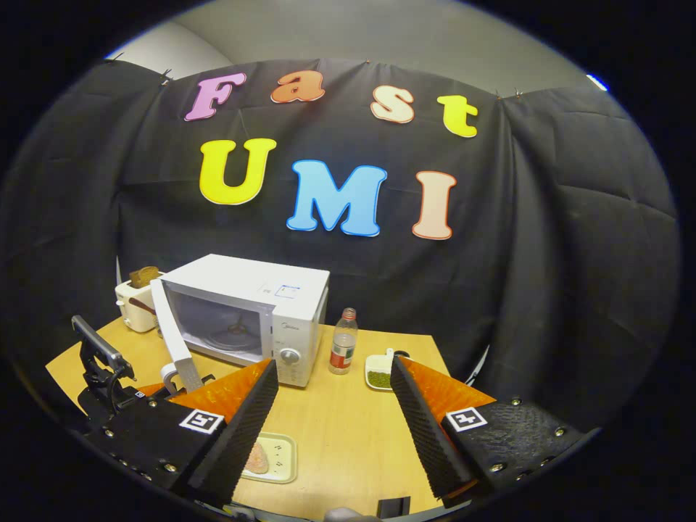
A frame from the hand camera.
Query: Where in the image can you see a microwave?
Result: (295, 290)
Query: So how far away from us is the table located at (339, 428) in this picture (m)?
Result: Roughly 0.365 m.
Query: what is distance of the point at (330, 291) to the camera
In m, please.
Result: Somewhere near 0.885 m.
